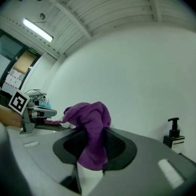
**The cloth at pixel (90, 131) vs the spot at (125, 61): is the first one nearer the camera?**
Yes

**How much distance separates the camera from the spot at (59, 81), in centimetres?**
102 cm

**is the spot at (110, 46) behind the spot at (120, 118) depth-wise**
Yes

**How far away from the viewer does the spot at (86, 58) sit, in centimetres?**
71 cm

